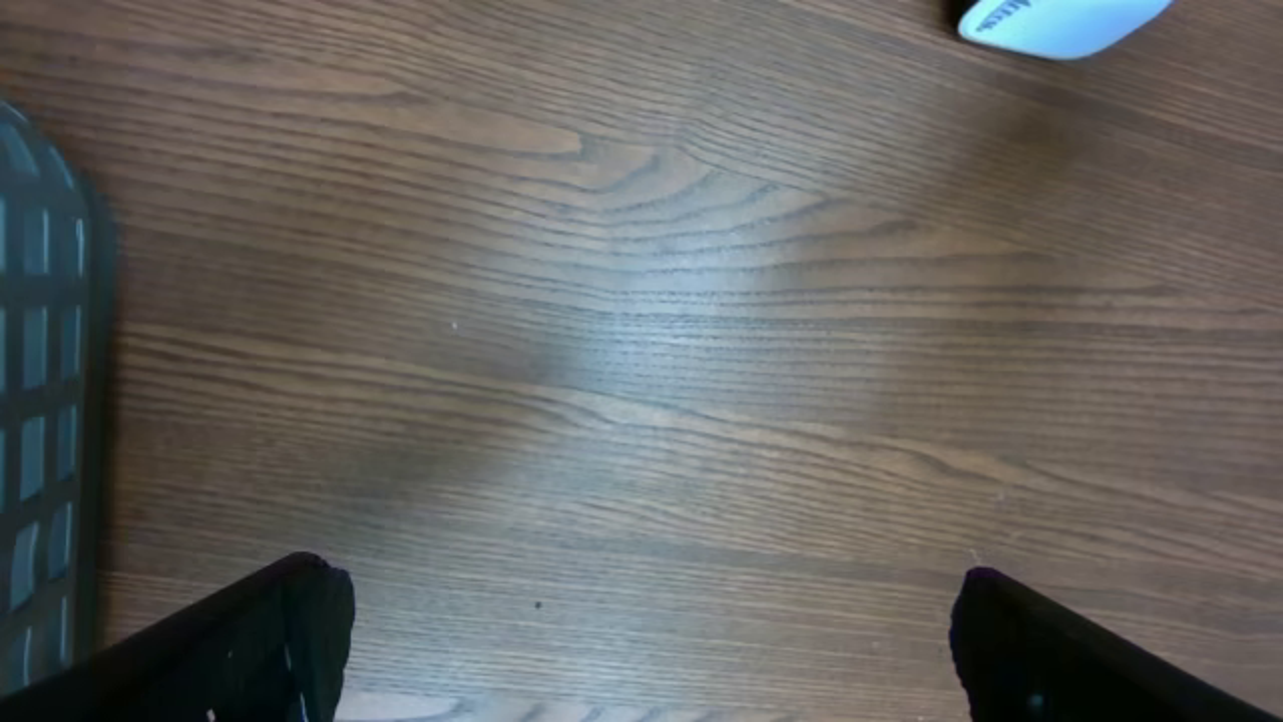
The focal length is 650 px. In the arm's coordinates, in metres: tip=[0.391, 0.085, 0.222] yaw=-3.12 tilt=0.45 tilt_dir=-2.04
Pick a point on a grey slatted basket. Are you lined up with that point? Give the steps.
Grey slatted basket: pixel (55, 219)
Where the gripper would land: (539, 400)
Offset right in the picture ≈ -0.168 m
Offset up in the picture ≈ 0.073 m
Picture right, in the arm's axes = (cos(yaw), sin(yaw)) = (cos(-3.12), sin(-3.12)) = (-1.000, -0.022)
Picture up, in the arm's axes = (-sin(yaw), cos(yaw)) = (0.022, -1.000)
Move = offset right × picture right + offset up × picture up = -0.168 × (-1.000, -0.022) + 0.073 × (0.022, -1.000) = (0.170, -0.069) m
Goal = tip + move = (0.391, 0.085) + (0.170, -0.069) = (0.561, 0.016) m
Length of the move = √(0.170² + (-0.069)²) = 0.183 m
Lined up (within 0.02 m)? 0.183 ≥ 0.02, so no
